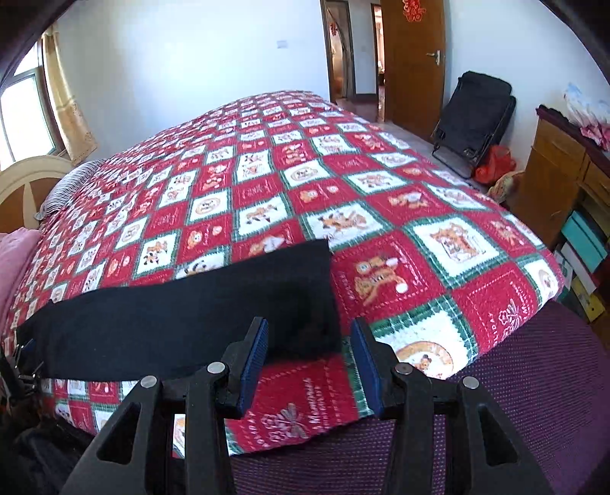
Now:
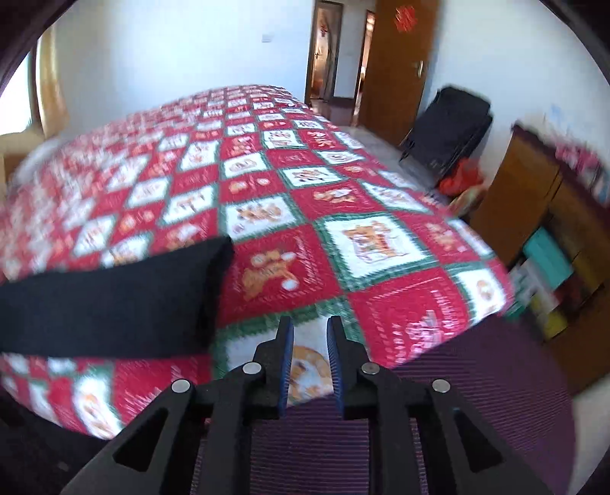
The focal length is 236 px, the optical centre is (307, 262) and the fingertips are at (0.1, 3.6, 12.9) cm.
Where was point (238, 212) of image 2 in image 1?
[321, 222]
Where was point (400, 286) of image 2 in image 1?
[487, 281]
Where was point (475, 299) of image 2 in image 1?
[539, 287]
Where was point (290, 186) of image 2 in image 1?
[362, 193]
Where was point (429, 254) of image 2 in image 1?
[501, 250]
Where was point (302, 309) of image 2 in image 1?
[418, 309]
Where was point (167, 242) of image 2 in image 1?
[251, 255]
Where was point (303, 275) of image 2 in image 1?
[410, 278]
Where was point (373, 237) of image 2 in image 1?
[456, 239]
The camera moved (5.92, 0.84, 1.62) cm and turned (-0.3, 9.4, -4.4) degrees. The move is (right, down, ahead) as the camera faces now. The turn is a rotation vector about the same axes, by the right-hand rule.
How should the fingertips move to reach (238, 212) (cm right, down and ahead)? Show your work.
In image 1: (321, 222)
Lens distortion: too large to triangulate
Estimated depth ~ 27.8 cm
Right of the camera ~ -8.6 cm
Down from the camera ~ -6.1 cm
Offset = (right, down, depth) - fingertips = (-8.6, -6.1, 27.8) - (0.1, 3.6, 12.9) = (-8.7, -9.7, 14.9) cm
Is that point where the fingertips would close? no
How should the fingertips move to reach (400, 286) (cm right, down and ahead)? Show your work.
In image 1: (487, 281)
Lens distortion: too large to triangulate
Estimated depth ~ 17.7 cm
Right of the camera ~ 7.4 cm
Down from the camera ~ 2.0 cm
Offset = (right, down, depth) - fingertips = (7.4, 2.0, 17.7) - (0.1, 3.6, 12.9) = (7.3, -1.6, 4.8) cm
Is that point where the fingertips would close? no
